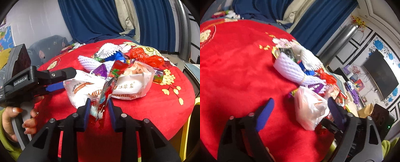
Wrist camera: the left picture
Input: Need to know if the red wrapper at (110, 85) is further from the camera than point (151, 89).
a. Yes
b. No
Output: b
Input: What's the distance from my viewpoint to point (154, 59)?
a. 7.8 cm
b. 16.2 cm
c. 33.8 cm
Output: b
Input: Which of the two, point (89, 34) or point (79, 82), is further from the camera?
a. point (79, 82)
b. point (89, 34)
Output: b
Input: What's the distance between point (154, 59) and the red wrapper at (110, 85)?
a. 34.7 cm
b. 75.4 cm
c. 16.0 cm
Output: c
